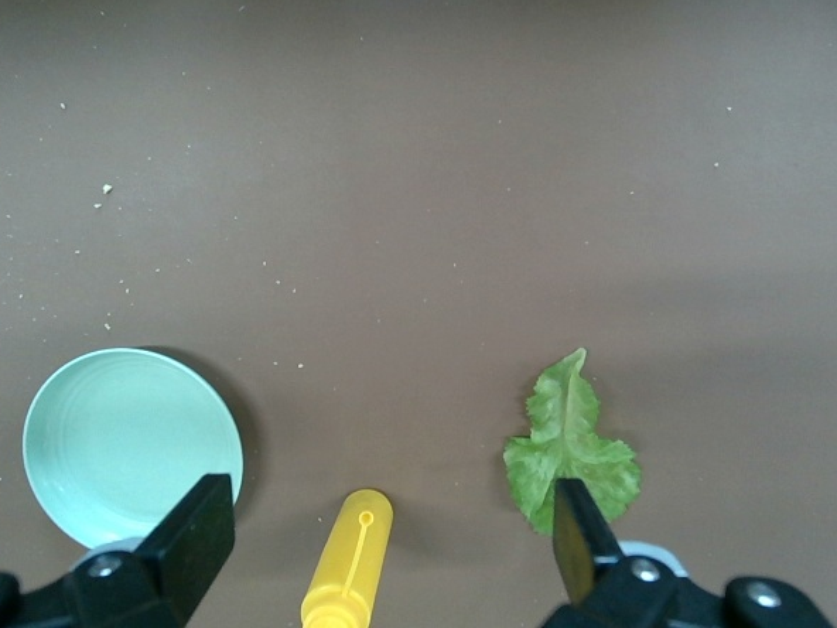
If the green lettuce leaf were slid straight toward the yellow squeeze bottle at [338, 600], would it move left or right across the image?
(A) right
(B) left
(B)
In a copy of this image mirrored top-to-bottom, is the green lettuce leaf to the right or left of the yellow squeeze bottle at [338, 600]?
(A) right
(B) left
(A)
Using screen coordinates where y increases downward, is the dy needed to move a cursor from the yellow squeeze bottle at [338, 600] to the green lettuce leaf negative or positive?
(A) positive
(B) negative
(B)
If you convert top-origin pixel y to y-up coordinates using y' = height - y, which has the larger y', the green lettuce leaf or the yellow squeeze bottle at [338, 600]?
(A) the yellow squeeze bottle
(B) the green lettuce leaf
(B)
